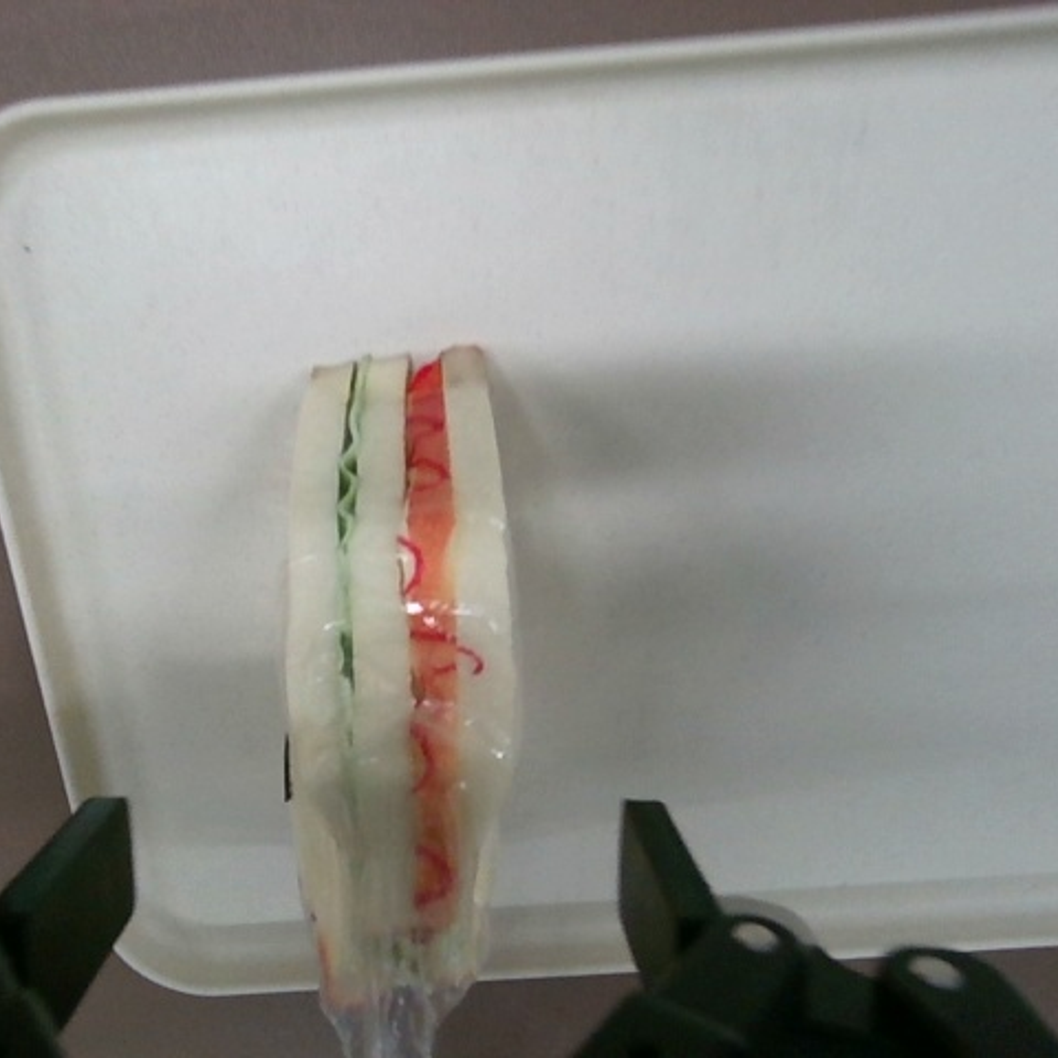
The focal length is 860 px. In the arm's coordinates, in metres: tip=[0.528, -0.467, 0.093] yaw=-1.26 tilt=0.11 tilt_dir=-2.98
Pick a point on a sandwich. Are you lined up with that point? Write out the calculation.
Sandwich: pixel (397, 662)
Where the gripper would land: (383, 814)
Gap right in the picture ≈ 0.003 m
Gap up in the picture ≈ 0.028 m
Picture right, in the arm's axes = (cos(yaw), sin(yaw)) = (cos(-1.26), sin(-1.26)) = (0.306, -0.952)
Picture up, in the arm's axes = (-sin(yaw), cos(yaw)) = (0.952, 0.306)
Move = gap right · picture right + gap up · picture up = 0.003 · (0.306, -0.952) + 0.028 · (0.952, 0.306) = (0.028, 0.006) m
Goal = tip + move = (0.528, -0.467) + (0.028, 0.006) = (0.556, -0.461) m
Length of the move = √(0.028² + 0.006²) = 0.029 m
Lined up (within 0.02 m)? 0.029 ≥ 0.02, so no
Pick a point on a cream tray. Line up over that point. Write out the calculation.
Cream tray: pixel (796, 400)
Where the gripper would land: (383, 814)
Gap right in the picture ≈ 0.107 m
Gap up in the picture ≈ 0.068 m
Picture right, in the arm's axes = (cos(yaw), sin(yaw)) = (cos(-1.26), sin(-1.26)) = (0.306, -0.952)
Picture up, in the arm's axes = (-sin(yaw), cos(yaw)) = (0.952, 0.306)
Move = gap right · picture right + gap up · picture up = 0.107 · (0.306, -0.952) + 0.068 · (0.952, 0.306) = (0.097, -0.081) m
Goal = tip + move = (0.528, -0.467) + (0.097, -0.081) = (0.625, -0.548) m
Length of the move = √(0.097² + (-0.081)²) = 0.126 m
Lined up before the move (within 0.02 m)? 0.126 ≥ 0.02, so no
